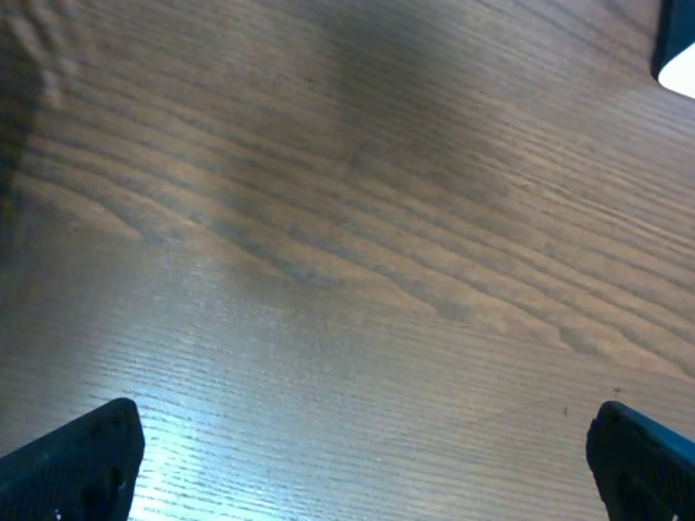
Depth estimate for pixel (537, 455), please. Give it in millimeters.

approx. 272 millimetres

Measure how far pixel (209, 350) and pixel (15, 310) are from each other. Give it in millimeters.

approx. 91 millimetres

Compute the norm of the vector from pixel (332, 372) to pixel (241, 142). Give it in millimeters.

approx. 132 millimetres

So how far away from us is pixel (209, 350) in this picture, in millimeters?

approx. 242 millimetres

At what distance from the camera does pixel (385, 465) appear, in millimeters?

approx. 255 millimetres

Find out if pixel (409, 343) is farther than 600 millimetres from the camera

no

Does pixel (15, 310) fall at a range of less than 400 millimetres from the camera?

yes

